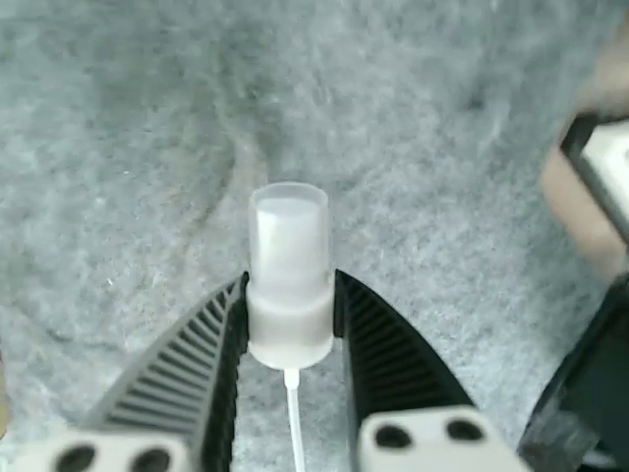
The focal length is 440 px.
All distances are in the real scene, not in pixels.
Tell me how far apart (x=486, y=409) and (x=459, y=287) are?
0.070 meters

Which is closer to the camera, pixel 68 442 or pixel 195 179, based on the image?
pixel 68 442

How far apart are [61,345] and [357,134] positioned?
0.520 feet

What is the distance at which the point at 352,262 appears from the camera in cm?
17.8

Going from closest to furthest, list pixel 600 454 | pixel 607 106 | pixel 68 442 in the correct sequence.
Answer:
pixel 68 442, pixel 607 106, pixel 600 454

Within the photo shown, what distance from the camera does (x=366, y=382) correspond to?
0.092 metres

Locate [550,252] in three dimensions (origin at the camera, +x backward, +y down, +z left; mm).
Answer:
(-176, 5, -94)

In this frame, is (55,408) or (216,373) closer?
(216,373)

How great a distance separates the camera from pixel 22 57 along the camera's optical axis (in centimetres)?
14.6

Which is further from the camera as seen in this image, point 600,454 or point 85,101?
point 600,454

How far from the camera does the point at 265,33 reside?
0.468 ft

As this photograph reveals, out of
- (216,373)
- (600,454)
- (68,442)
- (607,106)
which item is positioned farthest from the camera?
(600,454)

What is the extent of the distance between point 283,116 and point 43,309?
13.2 centimetres

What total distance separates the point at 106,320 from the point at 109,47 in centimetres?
11.0

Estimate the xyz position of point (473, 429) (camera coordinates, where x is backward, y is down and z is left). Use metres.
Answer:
(-0.078, 0.033, -0.028)

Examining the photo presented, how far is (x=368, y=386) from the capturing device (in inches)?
3.56

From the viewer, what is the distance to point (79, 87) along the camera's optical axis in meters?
0.150

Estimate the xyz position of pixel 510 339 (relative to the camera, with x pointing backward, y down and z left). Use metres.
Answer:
(-0.193, 0.043, -0.086)

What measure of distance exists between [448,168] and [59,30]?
13.8 cm

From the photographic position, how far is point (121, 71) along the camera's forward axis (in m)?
0.148

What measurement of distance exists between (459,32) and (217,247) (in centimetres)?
11.4

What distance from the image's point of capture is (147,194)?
0.167 meters

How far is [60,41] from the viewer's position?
0.144 meters
